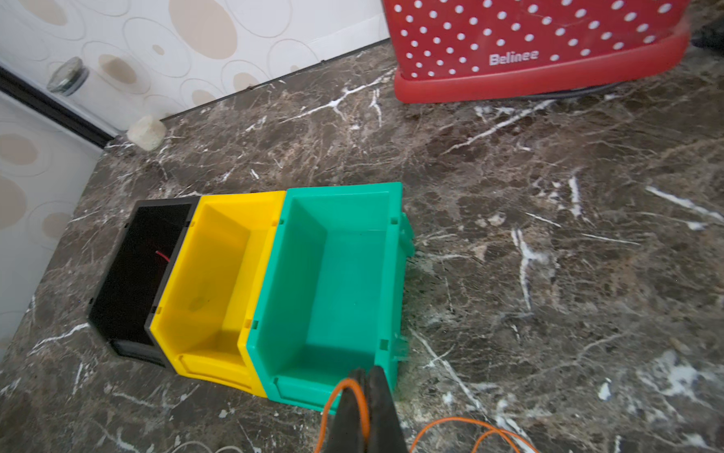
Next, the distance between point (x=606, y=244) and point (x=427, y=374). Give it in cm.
18.7 centimeters
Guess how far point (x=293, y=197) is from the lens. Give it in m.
0.271 meters
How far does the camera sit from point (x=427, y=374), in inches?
9.6 inches
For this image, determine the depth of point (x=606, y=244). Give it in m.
0.232 meters
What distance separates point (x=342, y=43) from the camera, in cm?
48.9 centimeters
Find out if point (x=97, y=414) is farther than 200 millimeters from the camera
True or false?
True
